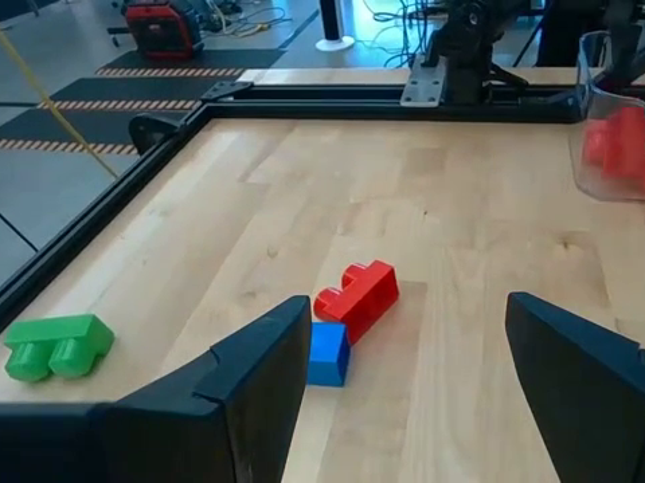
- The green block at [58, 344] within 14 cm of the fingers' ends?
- No
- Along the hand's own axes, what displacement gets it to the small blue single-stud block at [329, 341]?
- Left 3.6 cm / down 10.4 cm / forward 15.6 cm
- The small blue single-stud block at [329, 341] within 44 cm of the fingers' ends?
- Yes
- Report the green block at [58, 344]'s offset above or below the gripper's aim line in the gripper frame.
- Down 12.1 cm
